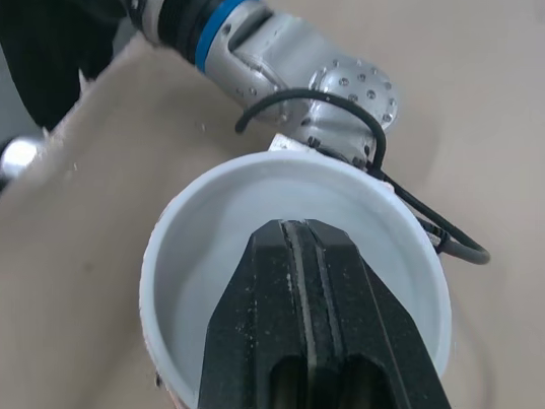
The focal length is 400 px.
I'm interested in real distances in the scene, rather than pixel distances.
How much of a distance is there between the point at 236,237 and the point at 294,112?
13.8 cm

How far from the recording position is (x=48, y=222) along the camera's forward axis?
0.722ft

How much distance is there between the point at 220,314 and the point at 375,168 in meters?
0.174

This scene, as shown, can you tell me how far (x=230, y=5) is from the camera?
0.725ft

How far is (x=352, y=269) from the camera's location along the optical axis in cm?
6.9

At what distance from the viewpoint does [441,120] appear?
1.055 feet

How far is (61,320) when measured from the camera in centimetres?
19.7

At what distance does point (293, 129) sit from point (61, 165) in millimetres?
144

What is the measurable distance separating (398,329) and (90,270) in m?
0.191

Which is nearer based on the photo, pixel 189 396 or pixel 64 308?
pixel 189 396

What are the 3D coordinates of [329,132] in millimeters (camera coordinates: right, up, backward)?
(30, 39, -214)

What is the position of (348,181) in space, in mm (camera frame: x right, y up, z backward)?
(20, 6, -106)

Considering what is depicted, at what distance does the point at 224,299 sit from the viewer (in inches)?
2.58

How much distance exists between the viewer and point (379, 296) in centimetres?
6.7

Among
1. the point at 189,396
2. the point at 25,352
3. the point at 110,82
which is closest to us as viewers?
the point at 189,396

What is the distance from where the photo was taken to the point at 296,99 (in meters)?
0.219

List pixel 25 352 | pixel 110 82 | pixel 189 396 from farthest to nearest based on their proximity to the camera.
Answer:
pixel 110 82 > pixel 25 352 > pixel 189 396

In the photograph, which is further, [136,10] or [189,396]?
[136,10]

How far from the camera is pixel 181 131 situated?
269mm

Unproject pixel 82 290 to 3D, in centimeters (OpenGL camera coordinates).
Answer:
(-10.0, -4.6, -20.6)

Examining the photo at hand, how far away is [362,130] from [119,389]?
18.1 centimetres

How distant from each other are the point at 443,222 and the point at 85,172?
0.717ft
